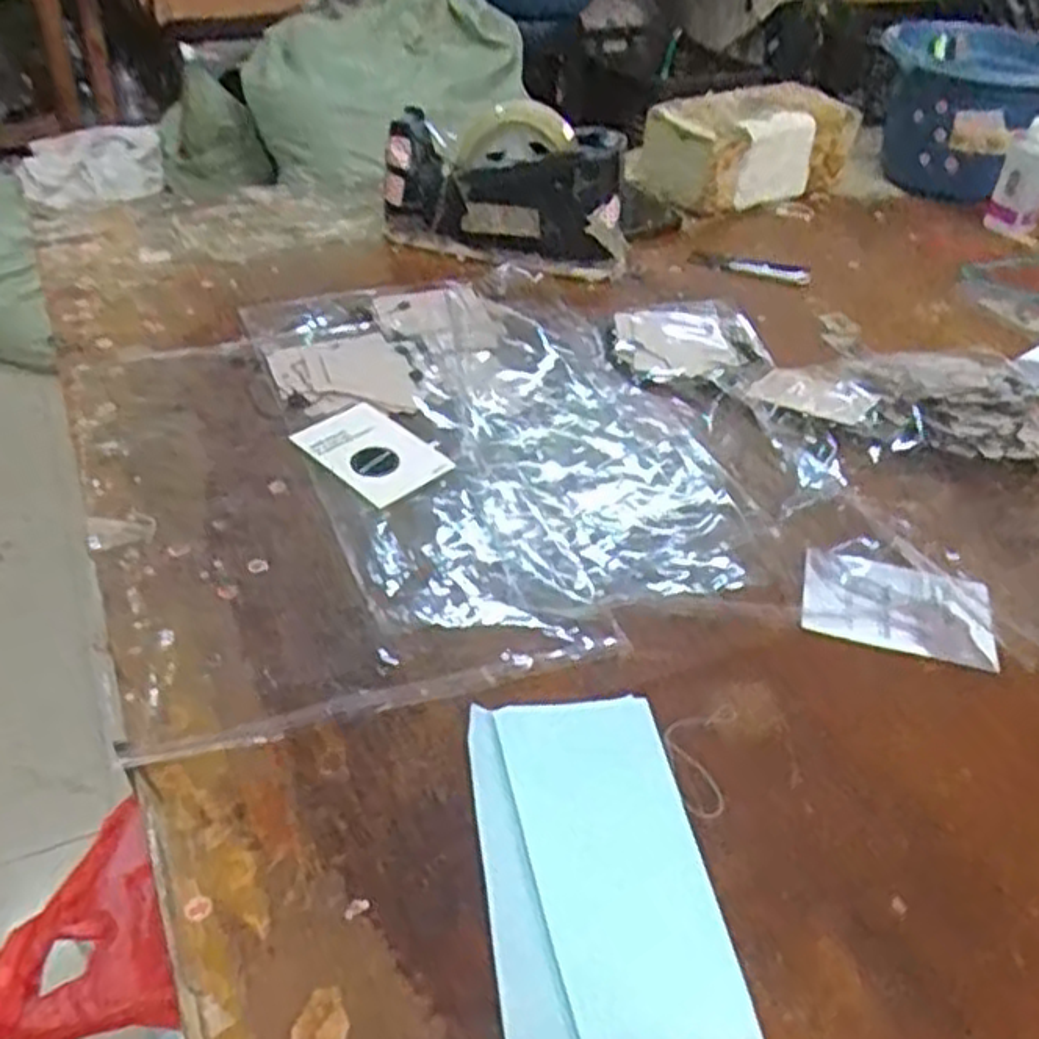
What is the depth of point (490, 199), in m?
0.796
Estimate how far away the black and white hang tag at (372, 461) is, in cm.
62.0
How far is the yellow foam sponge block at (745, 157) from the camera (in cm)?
98.4
